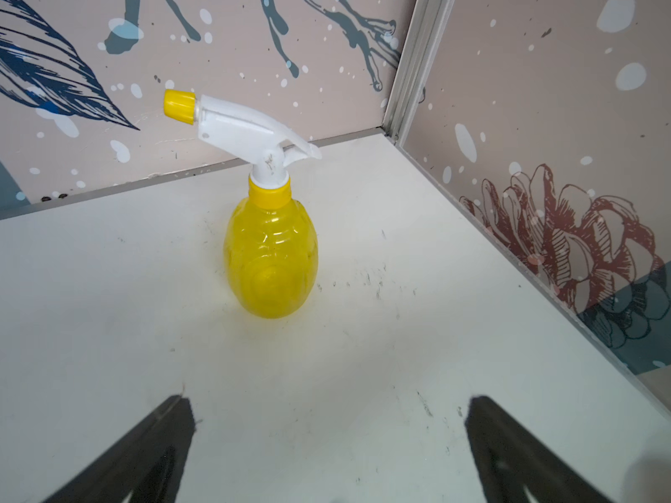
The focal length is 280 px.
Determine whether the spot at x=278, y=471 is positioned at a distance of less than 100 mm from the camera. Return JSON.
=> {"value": false}
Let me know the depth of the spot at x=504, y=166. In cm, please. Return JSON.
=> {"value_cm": 43.4}
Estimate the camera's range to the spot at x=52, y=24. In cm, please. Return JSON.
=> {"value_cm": 27.3}
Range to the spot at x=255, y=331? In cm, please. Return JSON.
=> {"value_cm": 27.8}
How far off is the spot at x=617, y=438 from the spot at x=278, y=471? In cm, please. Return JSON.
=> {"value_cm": 31.8}
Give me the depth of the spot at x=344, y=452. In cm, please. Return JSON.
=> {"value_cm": 23.3}
